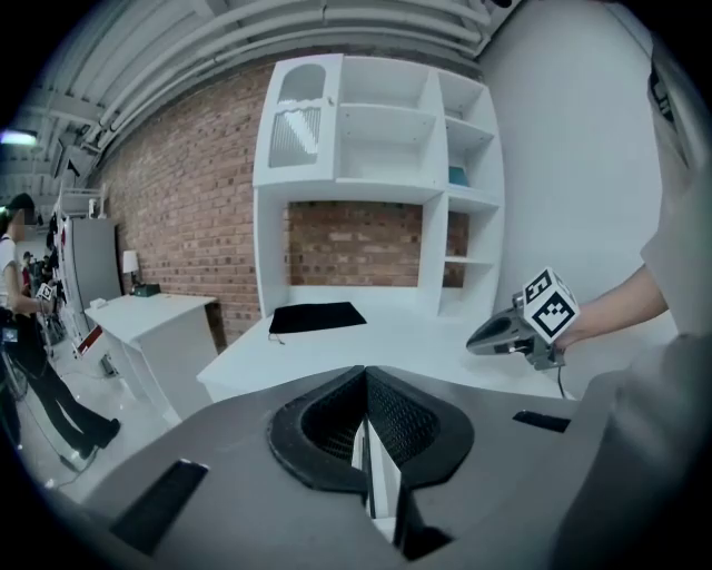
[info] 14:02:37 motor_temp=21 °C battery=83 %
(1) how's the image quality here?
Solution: it's a wide fisheye shot with dark corners and a slightly soft, cool-toned look.
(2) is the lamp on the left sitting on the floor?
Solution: no, it's on a white table
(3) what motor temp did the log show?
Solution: the log showed a motor temp of 21 °c.
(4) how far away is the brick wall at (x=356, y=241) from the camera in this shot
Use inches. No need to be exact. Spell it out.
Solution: thirty-four inches
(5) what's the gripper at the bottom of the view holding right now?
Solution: it doesn't look like it's holding anything.
